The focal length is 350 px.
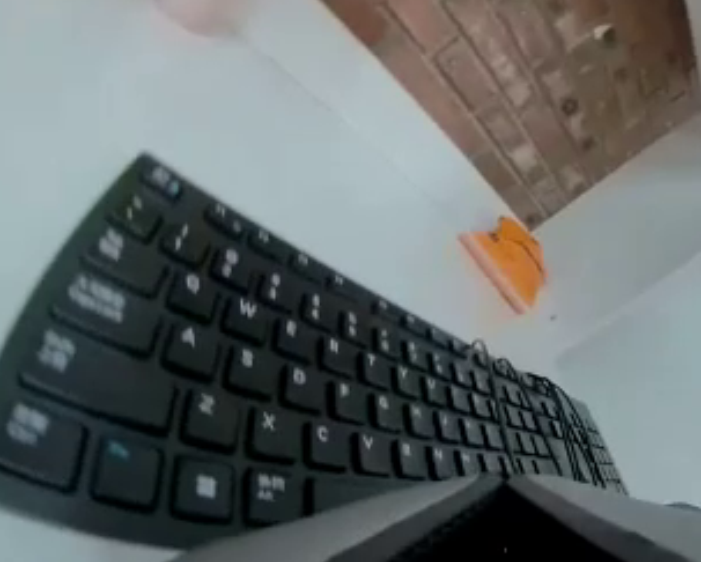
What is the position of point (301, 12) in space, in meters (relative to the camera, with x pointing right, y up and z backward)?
(-0.075, 0.285, -0.357)

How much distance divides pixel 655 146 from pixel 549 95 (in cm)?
22.5

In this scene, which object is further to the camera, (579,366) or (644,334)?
(579,366)

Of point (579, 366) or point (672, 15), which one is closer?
point (672, 15)

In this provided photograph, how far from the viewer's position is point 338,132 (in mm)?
408

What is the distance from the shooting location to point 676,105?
0.46 metres

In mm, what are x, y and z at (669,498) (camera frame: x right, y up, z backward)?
(594, -456, -415)

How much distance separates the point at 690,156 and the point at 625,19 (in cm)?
26.4

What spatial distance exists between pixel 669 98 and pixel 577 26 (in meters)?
0.29

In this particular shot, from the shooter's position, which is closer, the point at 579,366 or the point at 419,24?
the point at 419,24

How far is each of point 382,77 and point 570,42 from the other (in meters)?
0.32

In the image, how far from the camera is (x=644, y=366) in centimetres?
56.8

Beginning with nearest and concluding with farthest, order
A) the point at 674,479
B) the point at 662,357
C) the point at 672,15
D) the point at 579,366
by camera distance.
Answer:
1. the point at 672,15
2. the point at 674,479
3. the point at 662,357
4. the point at 579,366

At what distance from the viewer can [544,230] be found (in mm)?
581

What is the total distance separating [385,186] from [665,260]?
419mm

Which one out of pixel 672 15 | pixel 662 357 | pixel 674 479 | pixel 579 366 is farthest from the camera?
pixel 579 366

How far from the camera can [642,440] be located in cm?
51.3

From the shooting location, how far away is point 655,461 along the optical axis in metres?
0.47

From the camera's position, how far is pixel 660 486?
1.445 feet

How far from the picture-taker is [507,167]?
59.8 cm

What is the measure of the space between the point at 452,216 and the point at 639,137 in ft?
1.53

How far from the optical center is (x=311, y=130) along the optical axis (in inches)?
14.08

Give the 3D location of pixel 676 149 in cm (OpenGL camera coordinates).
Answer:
(53.3, 25.8, -40.8)
